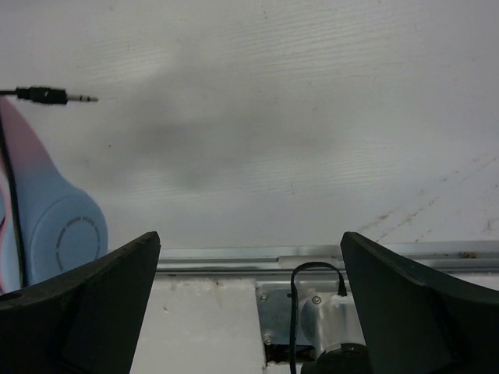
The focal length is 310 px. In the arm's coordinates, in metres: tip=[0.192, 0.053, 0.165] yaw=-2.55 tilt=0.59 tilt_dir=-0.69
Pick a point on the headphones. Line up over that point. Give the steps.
Headphones: pixel (59, 235)
Going straight down, the gripper lands at: (283, 164)
Error right in the image ~ -0.092 m
Error up in the image ~ 0.001 m
Image right, in the arm's axes = (cos(yaw), sin(yaw)) = (cos(-2.55), sin(-2.55)) = (-0.830, -0.558)
Image up, in the arm's axes = (-sin(yaw), cos(yaw)) = (0.558, -0.830)
Move = error right * image right + error up * image up = -0.092 * (-0.830, -0.558) + 0.001 * (0.558, -0.830) = (0.077, 0.051) m
Goal = tip + move = (0.192, 0.053) + (0.077, 0.051) = (0.269, 0.104) m
Length of the move = sqrt(0.077**2 + 0.051**2) = 0.092 m
Lined up to begin with (within 0.02 m)? 0.092 >= 0.02, so no
